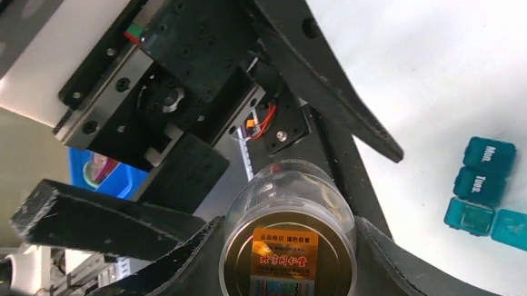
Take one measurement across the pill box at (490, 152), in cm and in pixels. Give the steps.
Real span ≈ 3.1 cm
Edge pixels: (486, 172), (493, 140)
Span in pixels = sqrt((493 - 486)^2 + (172 - 140)^2) = 33 px
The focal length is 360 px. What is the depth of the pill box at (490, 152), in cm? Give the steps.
Distance = focal length * real span / span in pixels = 360 * 3.1 / 33 = 33.8 cm
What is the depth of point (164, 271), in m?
0.084
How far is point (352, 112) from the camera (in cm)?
17.4
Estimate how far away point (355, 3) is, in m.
0.467
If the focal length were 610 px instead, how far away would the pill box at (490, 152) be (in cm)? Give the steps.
Distance = focal length * real span / span in pixels = 610 * 3.1 / 33 = 57.3 cm
